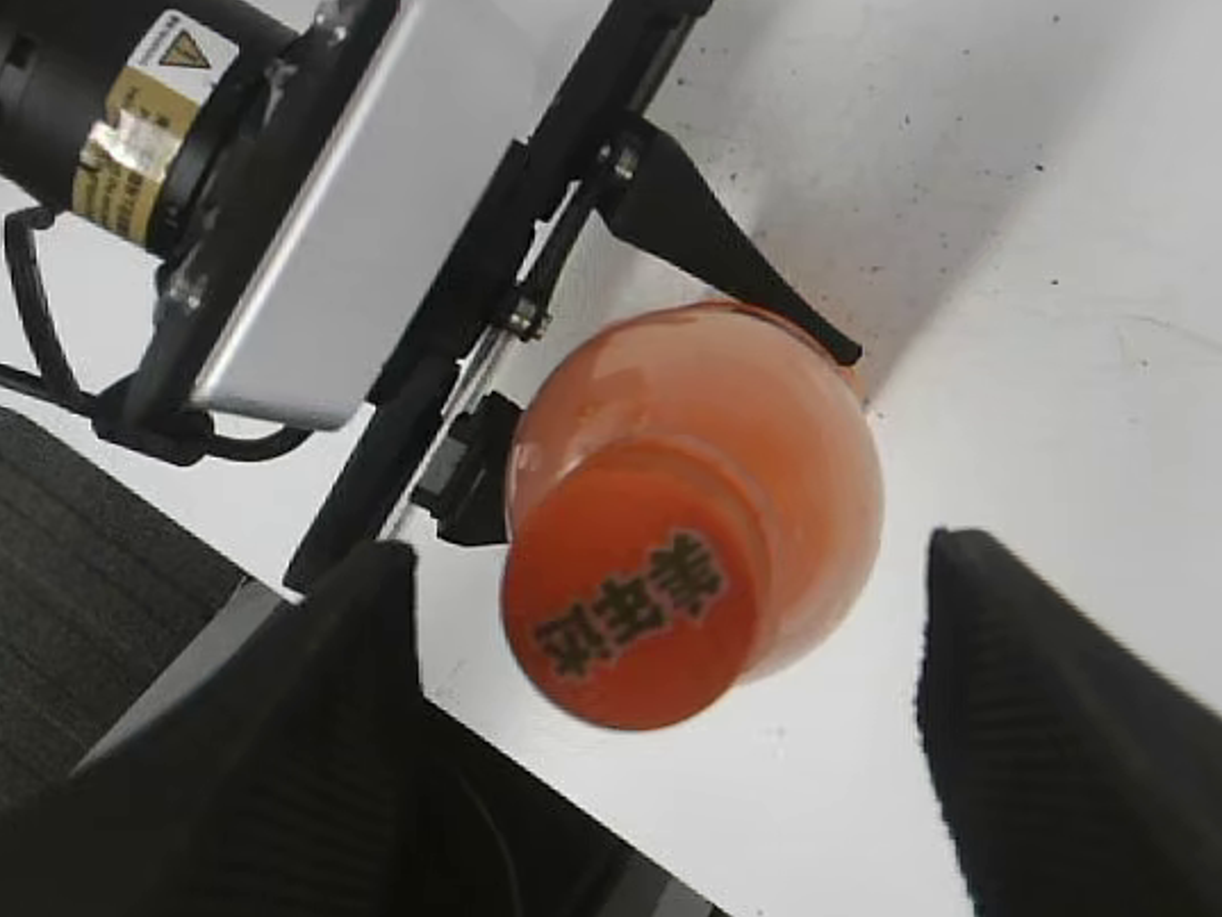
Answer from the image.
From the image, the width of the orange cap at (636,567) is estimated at 1.2 inches.
